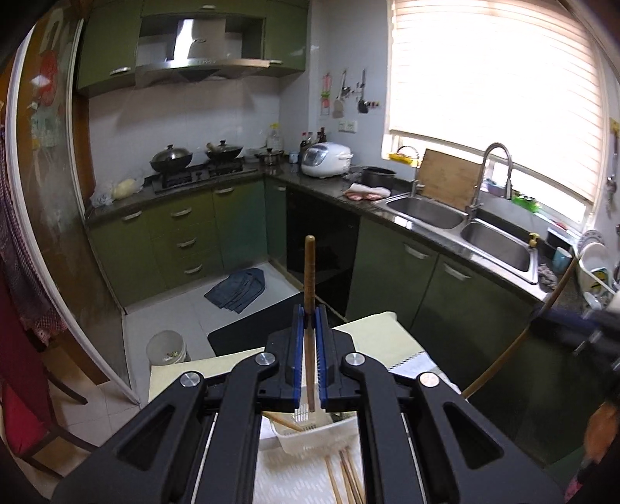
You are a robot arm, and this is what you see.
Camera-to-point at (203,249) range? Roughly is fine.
5 ft

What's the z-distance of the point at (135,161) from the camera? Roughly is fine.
5 ft

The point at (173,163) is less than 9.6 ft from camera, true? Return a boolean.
True

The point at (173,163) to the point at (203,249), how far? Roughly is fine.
2 ft

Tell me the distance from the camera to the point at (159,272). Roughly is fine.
5 ft

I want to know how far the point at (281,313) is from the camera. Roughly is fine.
5 ft

